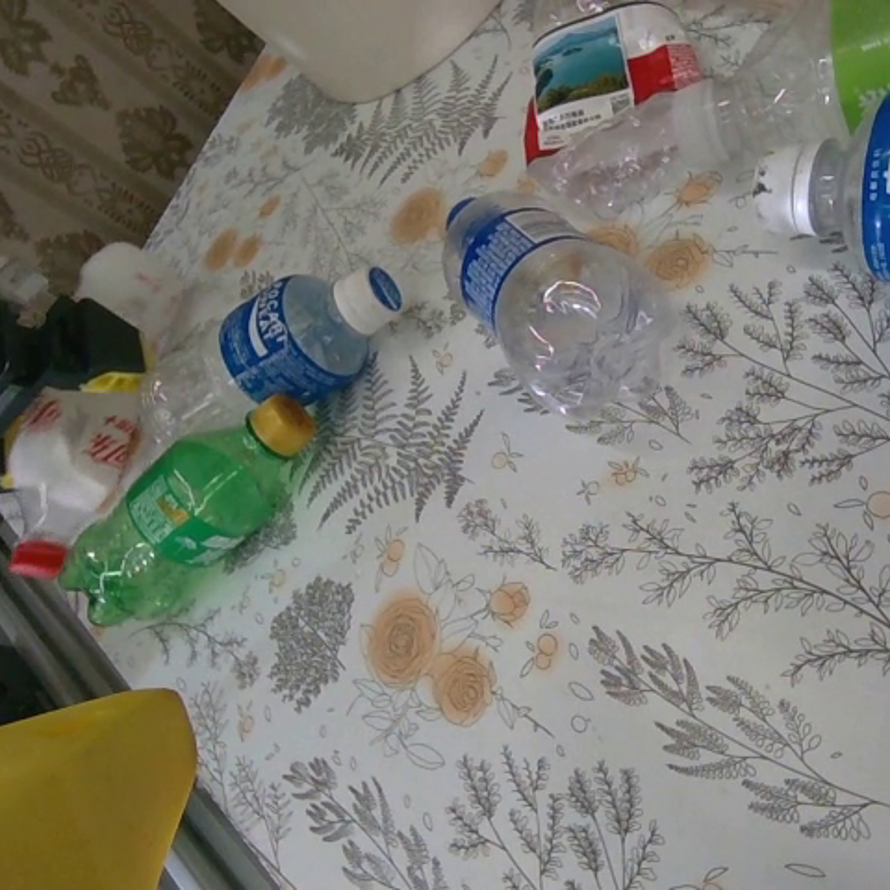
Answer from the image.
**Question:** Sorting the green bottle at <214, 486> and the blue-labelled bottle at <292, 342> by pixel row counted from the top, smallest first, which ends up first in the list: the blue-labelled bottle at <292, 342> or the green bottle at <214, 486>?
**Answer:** The blue-labelled bottle.

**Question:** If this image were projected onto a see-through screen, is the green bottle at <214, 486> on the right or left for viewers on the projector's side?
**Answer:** Left.

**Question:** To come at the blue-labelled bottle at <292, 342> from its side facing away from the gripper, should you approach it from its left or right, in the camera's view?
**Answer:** Left.

